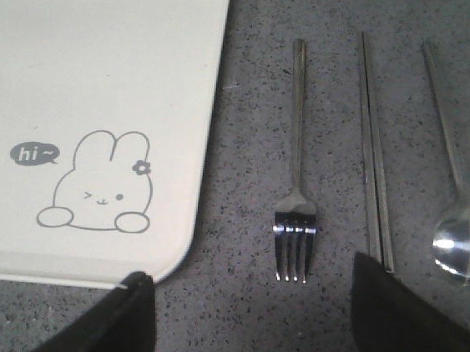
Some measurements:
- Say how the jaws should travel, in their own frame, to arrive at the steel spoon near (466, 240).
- 0.122 metres right, 0.043 metres down, 0.116 metres forward
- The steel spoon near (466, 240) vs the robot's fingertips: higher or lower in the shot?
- higher
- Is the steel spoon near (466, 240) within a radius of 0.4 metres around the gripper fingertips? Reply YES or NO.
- YES
